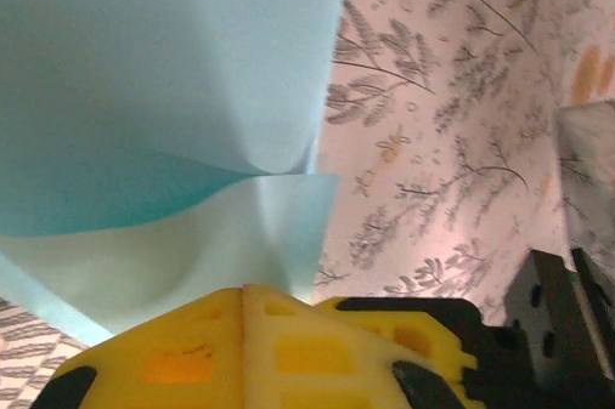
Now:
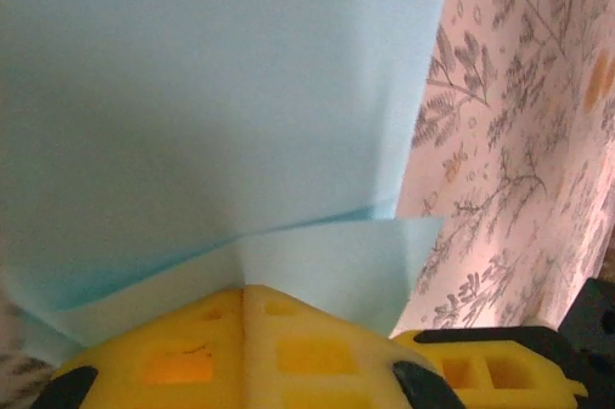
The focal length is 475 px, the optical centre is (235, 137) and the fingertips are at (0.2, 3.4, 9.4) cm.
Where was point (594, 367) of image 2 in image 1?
[501, 342]
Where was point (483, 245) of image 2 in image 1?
[442, 231]
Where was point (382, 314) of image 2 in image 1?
[296, 274]
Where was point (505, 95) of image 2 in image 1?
[453, 83]
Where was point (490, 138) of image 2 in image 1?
[438, 125]
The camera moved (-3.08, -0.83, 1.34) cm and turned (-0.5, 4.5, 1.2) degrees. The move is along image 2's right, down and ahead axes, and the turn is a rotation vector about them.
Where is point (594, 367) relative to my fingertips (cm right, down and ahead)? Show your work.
Match in image 1: (501, 342)
Lens distortion: small
Without the rotation = (501, 342) rotated by (0.5, -4.5, -1.2) degrees = (457, 324)
Shift in x = 457 - 594 = -137 px
Pixels from centre = 457 - 235 = 222 px
Depth = (focal length × move right - pixels from centre × move ahead) / shift = (475 × (-3.08) - 222 × 1.34) / (-137) = (-1463 - 297.48) / (-137) = -1760.48 / (-137) = 12.9 cm
Right of the camera ≈ 9.9 cm
Down from the camera ≈ 6.3 cm
From the fingertips = (right, down, depth) - fingertips = (9.9, 6.3, 12.9) - (0.2, 3.4, 9.4) = (9.7, 2.9, 3.5) cm
Would closing now pinch that exact spot? no
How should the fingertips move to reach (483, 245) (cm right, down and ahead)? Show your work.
Match in image 1: (442, 231)
Lens distortion: small
Without the rotation = (442, 231) rotated by (0.5, -4.5, -1.2) degrees = (400, 220)
Shift in x = 400 - 483 = -83 px
Pixels from centre = 400 - 235 = 165 px
Depth = (focal length × move right - pixels from centre × move ahead) / shift = (475 × (-3.08) - 165 × 1.34) / (-83) = (-1463 - 221.1) / (-83) = -1684.1 / (-83) = 20.3 cm
Right of the camera ≈ 10.8 cm
Down from the camera ≈ 4.6 cm
From the fingertips = (right, down, depth) - fingertips = (10.8, 4.6, 20.3) - (0.2, 3.4, 9.4) = (10.6, 1.2, 10.9) cm
Would closing now pinch that exact spot? no
